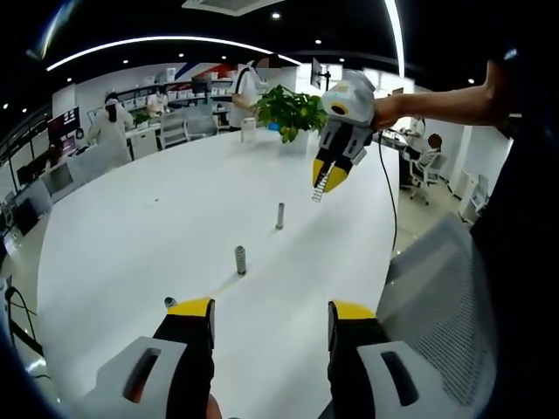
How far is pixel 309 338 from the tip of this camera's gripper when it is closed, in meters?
0.147

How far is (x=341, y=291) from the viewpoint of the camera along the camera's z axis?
0.273 m

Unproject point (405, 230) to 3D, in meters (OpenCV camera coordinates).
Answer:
(1.487, 0.140, 1.719)

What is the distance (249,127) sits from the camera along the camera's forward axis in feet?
3.077

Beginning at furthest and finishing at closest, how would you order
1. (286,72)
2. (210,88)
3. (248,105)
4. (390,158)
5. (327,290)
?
(286,72), (210,88), (248,105), (390,158), (327,290)

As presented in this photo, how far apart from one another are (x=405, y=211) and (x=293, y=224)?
93.81 inches

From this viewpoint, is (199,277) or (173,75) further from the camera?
(173,75)

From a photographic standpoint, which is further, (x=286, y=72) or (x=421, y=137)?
(x=286, y=72)

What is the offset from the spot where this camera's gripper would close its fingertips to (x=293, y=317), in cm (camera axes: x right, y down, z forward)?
(2.2, 8.3, 12.0)

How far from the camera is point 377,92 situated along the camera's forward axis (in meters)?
3.869

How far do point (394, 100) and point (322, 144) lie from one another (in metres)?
0.169

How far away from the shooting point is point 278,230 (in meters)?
0.390

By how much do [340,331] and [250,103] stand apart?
159.8 cm

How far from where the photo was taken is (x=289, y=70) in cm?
487.3

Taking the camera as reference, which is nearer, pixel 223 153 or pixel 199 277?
pixel 199 277

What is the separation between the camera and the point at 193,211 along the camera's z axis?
42.9cm

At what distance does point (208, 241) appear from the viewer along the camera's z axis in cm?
35.0

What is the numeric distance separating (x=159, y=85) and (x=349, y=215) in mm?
6124

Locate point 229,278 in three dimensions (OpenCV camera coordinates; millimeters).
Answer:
(-74, 100, 283)

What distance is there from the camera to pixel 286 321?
0.230 m

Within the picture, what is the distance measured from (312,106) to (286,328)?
0.791m

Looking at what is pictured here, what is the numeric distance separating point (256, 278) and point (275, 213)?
0.191 metres

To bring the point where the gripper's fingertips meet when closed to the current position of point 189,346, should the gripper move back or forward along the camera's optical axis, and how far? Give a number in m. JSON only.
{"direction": "back", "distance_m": 0.059}

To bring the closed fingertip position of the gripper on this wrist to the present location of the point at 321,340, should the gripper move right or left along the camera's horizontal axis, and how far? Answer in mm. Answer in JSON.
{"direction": "right", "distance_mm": 60}

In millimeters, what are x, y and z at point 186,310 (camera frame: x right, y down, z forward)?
(-48, 51, 84)

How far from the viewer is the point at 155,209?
1.392 feet

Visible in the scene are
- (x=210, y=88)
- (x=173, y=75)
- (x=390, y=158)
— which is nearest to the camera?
(x=390, y=158)
